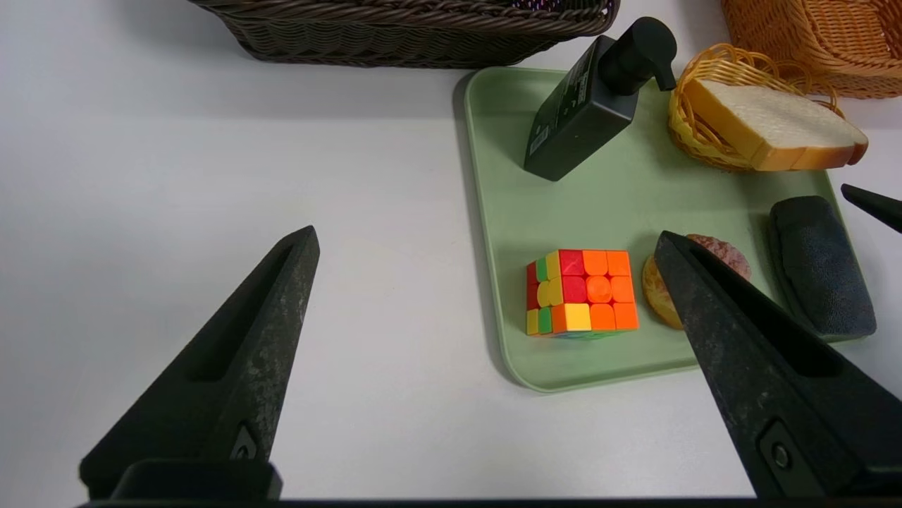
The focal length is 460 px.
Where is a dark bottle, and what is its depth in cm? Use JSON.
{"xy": [587, 110], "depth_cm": 28.9}
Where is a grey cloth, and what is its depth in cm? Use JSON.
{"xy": [819, 272], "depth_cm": 38.2}
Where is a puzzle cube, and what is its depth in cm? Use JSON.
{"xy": [581, 297], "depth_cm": 29.8}
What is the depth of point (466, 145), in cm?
37.4
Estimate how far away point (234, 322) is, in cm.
8.7
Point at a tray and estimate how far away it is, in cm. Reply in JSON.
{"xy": [640, 191], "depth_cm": 40.5}
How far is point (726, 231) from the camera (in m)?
0.42
